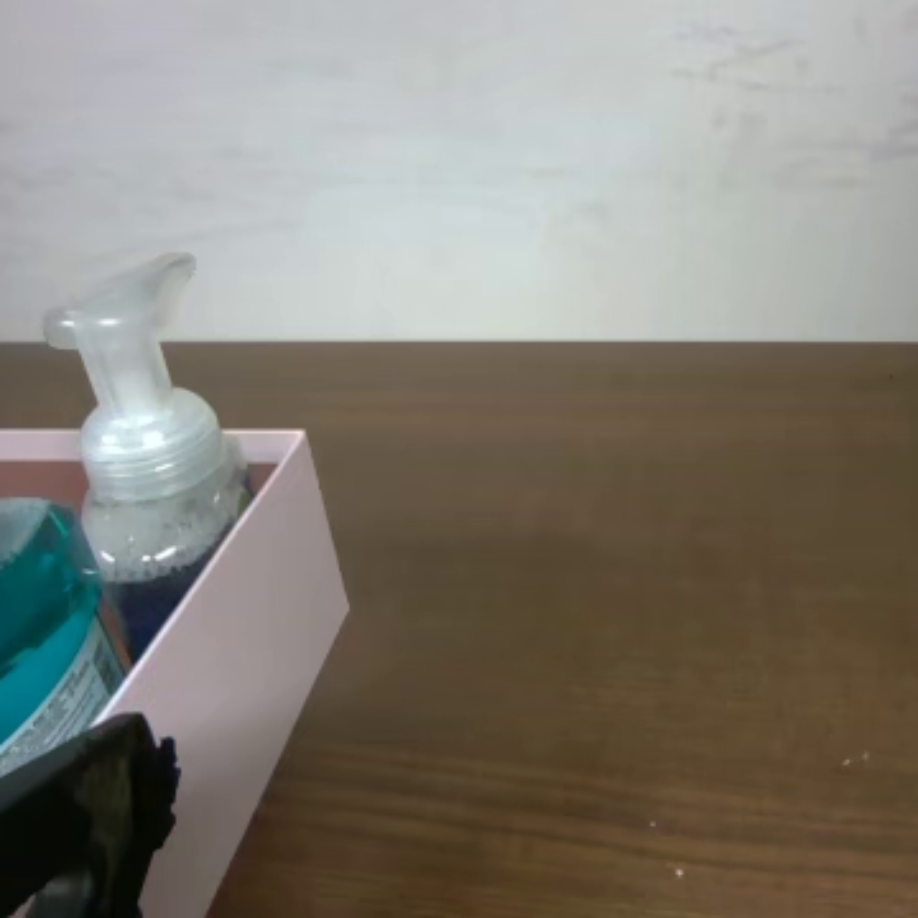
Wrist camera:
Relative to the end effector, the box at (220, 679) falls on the left.
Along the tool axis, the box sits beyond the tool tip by 13.7 cm.
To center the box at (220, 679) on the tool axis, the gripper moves 10.8 cm left and 10.2 cm down.
